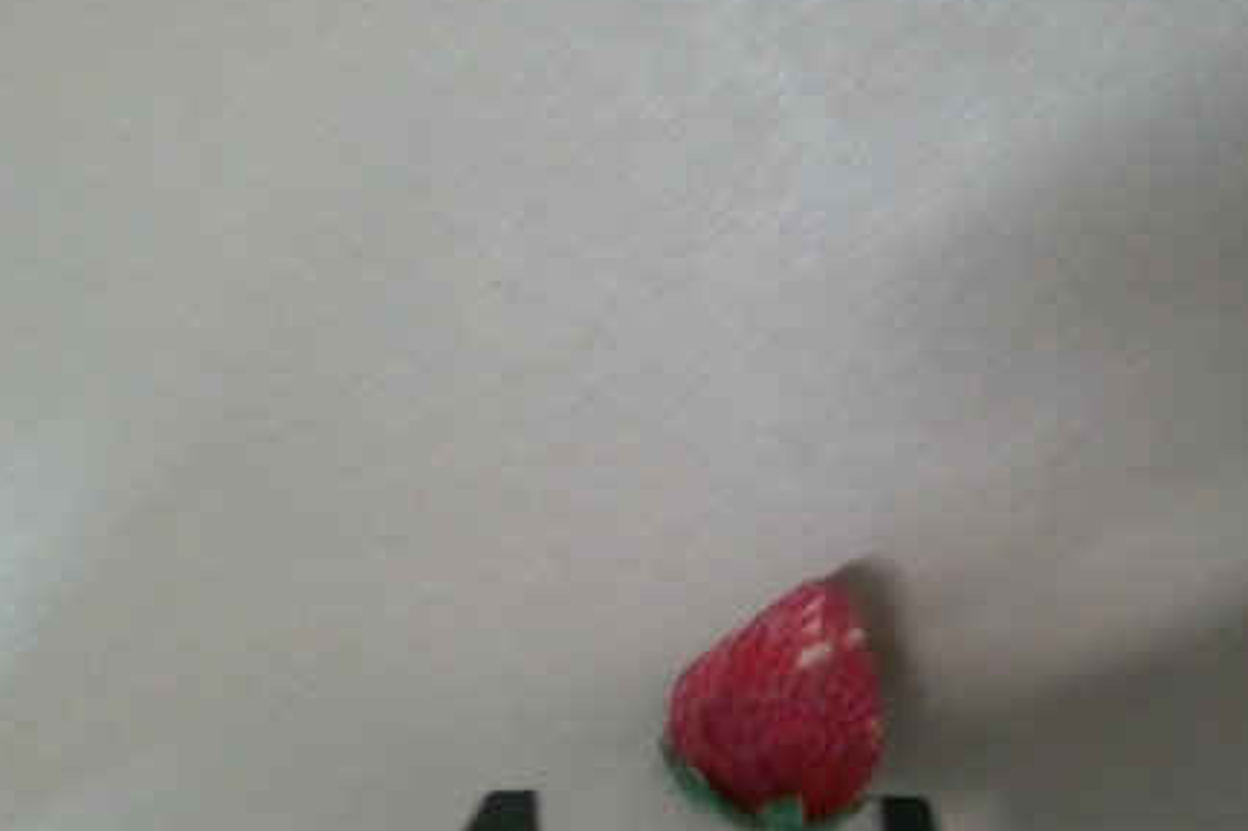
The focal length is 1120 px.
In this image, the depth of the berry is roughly 7in.
